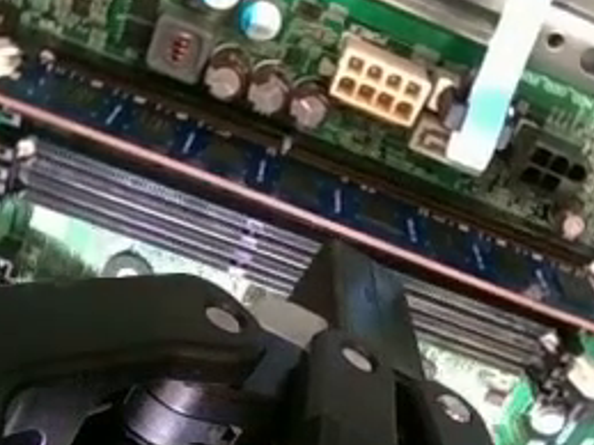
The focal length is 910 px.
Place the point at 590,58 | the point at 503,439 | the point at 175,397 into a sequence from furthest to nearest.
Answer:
the point at 503,439
the point at 590,58
the point at 175,397

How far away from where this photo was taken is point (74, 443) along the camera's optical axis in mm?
103

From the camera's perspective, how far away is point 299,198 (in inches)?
6.92

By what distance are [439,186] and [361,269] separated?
0.059 m

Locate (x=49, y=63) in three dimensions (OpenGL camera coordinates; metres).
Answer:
(-0.050, 0.032, -0.188)

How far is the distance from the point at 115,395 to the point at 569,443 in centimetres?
16.9

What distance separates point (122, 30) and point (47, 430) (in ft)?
0.391

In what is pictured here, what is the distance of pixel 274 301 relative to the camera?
0.439 feet

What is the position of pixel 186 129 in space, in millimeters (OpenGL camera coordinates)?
(-22, 18, -182)

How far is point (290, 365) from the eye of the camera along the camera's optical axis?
118 mm

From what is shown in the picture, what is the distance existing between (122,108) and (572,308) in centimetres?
9.8

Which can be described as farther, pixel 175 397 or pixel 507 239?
pixel 507 239

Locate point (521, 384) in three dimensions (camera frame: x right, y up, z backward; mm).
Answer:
(58, -41, -229)

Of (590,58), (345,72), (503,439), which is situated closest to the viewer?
(345,72)

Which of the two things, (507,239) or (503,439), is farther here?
(503,439)

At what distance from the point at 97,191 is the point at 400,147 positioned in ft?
0.221

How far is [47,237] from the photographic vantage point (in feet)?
0.703

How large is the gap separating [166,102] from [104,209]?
0.103 feet

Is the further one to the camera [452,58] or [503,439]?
[503,439]

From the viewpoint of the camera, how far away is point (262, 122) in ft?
0.636

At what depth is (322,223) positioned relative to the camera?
174 millimetres

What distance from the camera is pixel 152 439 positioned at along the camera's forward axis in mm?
105

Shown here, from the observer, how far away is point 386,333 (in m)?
0.137
